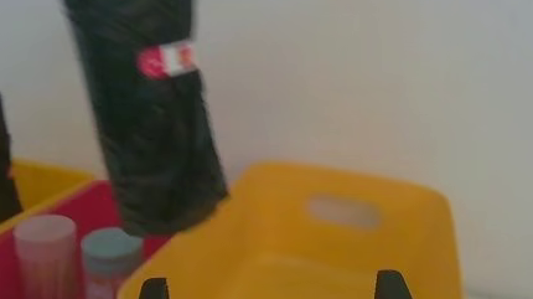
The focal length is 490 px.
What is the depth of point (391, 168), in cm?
51.2
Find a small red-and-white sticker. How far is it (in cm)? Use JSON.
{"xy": [171, 60], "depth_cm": 17.9}
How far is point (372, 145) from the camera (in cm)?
50.8
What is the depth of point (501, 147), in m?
0.467
